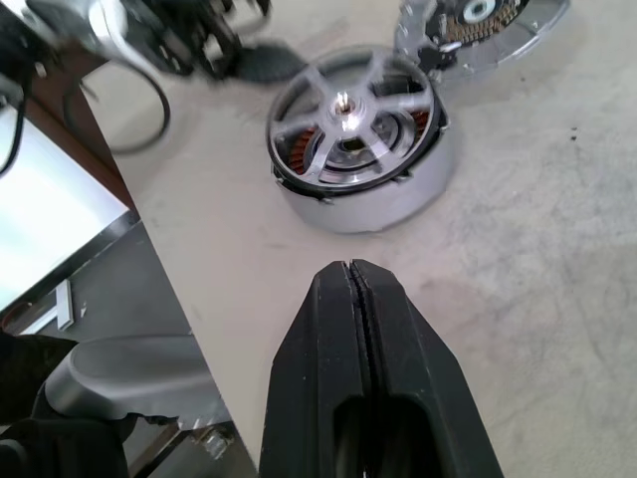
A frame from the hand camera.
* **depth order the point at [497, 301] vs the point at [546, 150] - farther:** the point at [546, 150]
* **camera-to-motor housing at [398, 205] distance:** 18 centimeters
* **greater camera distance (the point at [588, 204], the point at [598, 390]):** the point at [588, 204]
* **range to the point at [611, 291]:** 13 centimeters
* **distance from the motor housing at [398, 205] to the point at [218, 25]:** 16 centimeters
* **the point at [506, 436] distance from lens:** 12 centimeters
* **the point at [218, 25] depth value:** 24 centimeters
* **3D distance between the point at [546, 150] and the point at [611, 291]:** 7 centimeters
